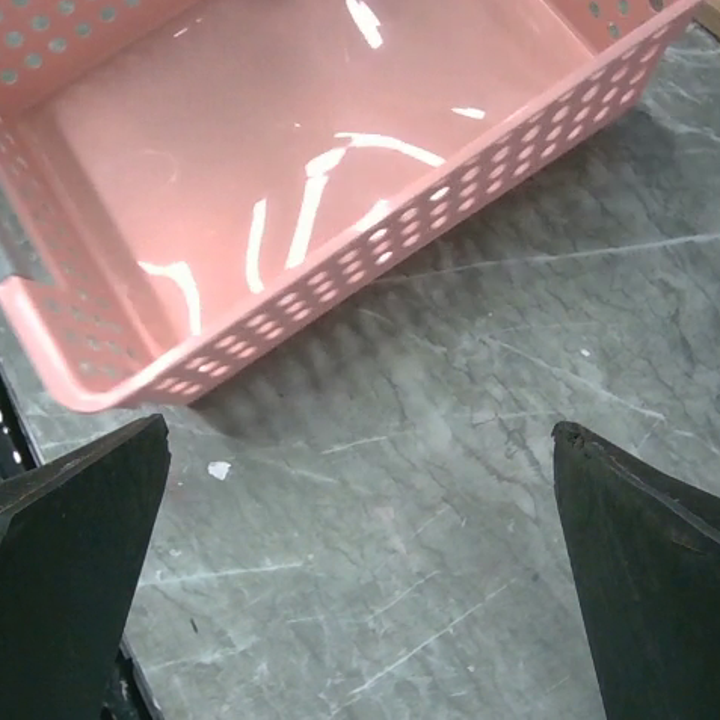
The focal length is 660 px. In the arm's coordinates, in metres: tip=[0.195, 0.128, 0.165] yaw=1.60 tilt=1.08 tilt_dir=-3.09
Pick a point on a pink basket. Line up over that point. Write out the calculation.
Pink basket: at (237, 145)
Going straight down, the gripper lands at: (385, 465)
Offset right in the image: about -0.077 m
Offset up in the image: about 0.164 m
Image right, in the arm's axes = (cos(yaw), sin(yaw)) = (cos(1.60), sin(1.60)) = (-0.029, 1.000)
Image up, in the arm's axes = (-sin(yaw), cos(yaw)) = (-1.000, -0.029)
Move = offset right * image right + offset up * image up = -0.077 * (-0.029, 1.000) + 0.164 * (-1.000, -0.029) = (-0.162, -0.082) m
New position = tip + move = (0.195, 0.128) + (-0.162, -0.082) = (0.033, 0.046) m
Length of the move = sqrt((-0.162)^2 + (-0.082)^2) = 0.182 m
Already lined up (within 0.02 m)? 0.182 >= 0.02, so no
